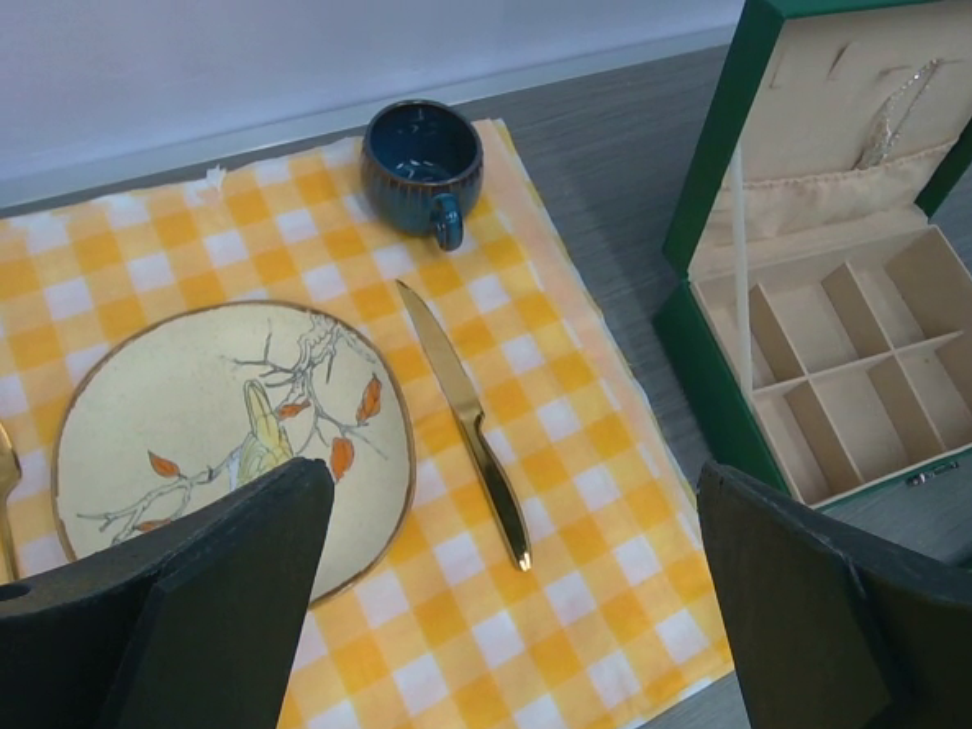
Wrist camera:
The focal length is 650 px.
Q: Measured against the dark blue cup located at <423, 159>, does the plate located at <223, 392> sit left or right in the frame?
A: left
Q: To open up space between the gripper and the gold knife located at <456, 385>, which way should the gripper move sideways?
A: right
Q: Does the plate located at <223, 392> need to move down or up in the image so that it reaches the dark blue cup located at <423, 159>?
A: up
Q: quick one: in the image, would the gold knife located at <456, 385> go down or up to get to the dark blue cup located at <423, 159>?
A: up
